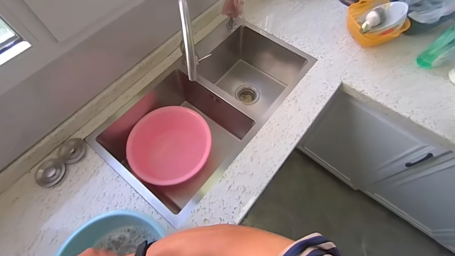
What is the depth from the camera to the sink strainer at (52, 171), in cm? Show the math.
Edges: (35, 172), (65, 172)
Real span across the view: about 8.9 cm
Span in the image = 65 - 35 = 30 px
Focal length: about 230 px
Distance from the camera = focal length * real span / span in the image = 230 * 8.9 / 30 = 68.2 cm
